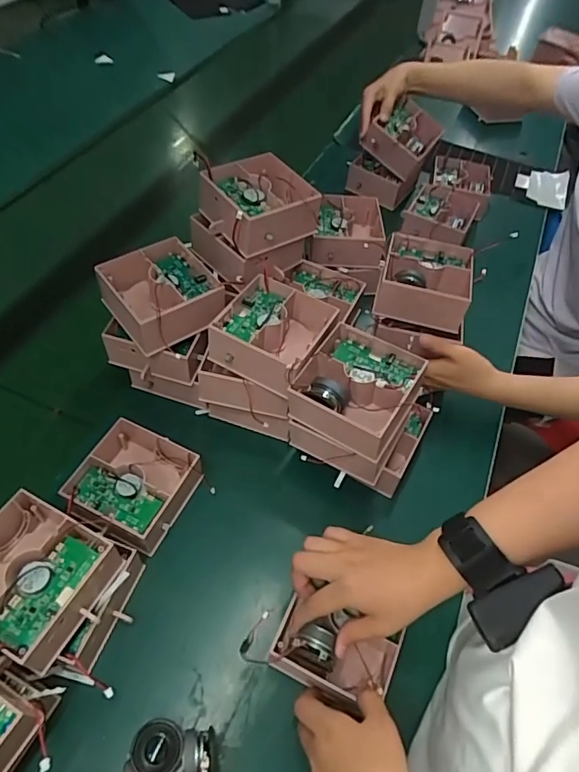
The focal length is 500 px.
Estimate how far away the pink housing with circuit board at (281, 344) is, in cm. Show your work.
Opposite edges: (224, 308), (313, 354)
Physical size ≈ 10.5 cm
Size in the image = √((313 − 224)² + (354 − 308)²) = 100 px
Depth = focal length × physical size ÷ size in the image = 500 × 10.5 ÷ 100 = 52.5 cm
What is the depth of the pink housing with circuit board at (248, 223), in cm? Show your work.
Opposite edges: (199, 203), (321, 203)
Physical size ≈ 13.8 cm
Size in the image = 321 − 199 = 122 px
Depth = focal length × physical size ÷ size in the image = 500 × 13.8 ÷ 122 = 56.6 cm
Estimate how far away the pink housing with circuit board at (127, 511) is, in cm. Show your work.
Opposite edges: (168, 439), (106, 533)
Physical size ≈ 11.8 cm
Size in the image = √((168 − 106)² + (533 − 439)²) = 113 px
Depth = focal length × physical size ÷ size in the image = 500 × 11.8 ÷ 113 = 52.2 cm
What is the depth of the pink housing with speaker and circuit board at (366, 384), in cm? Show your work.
Opposite edges: (299, 373), (397, 426)
Physical size ≈ 11.0 cm
Size in the image = √((397 − 299)² + (426 − 373)²) = 111 px
Depth = focal length × physical size ÷ size in the image = 500 × 11.0 ÷ 111 = 49.5 cm
